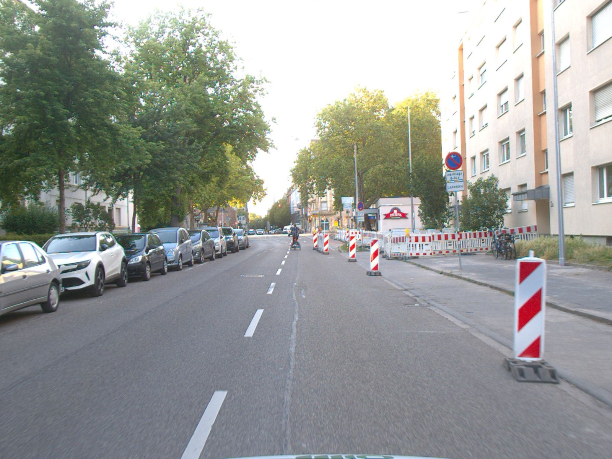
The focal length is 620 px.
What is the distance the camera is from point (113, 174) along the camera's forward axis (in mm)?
27954

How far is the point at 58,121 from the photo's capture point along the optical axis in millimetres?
22855

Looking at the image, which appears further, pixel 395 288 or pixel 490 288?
pixel 395 288

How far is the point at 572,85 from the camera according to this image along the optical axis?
2536 cm

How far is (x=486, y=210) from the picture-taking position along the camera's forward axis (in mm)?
32829

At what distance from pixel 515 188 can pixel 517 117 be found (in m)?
3.71

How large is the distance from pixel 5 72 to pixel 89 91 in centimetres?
271

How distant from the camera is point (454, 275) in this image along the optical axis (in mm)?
18708

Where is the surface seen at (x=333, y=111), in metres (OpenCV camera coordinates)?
(3.25, -13.34, 73.40)

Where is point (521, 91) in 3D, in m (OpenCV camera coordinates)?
(11.63, -7.09, 33.08)

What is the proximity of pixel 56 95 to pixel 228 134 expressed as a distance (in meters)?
24.2

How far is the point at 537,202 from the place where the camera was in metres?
30.5

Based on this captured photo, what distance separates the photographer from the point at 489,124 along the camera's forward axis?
39.3 meters

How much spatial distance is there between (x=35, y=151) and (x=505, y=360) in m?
21.8

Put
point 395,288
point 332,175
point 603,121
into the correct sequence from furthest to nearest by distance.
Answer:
point 332,175, point 603,121, point 395,288

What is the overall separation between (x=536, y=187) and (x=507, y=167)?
17.5ft

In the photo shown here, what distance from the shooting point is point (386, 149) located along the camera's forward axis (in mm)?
74404

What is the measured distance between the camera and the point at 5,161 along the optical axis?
910 inches

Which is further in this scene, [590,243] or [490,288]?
[590,243]

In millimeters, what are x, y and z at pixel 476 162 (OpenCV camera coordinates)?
(12009, -4474, 43406)

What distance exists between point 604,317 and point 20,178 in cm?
2180

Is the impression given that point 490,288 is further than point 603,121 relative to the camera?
No

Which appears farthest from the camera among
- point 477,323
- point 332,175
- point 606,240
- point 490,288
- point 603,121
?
point 332,175
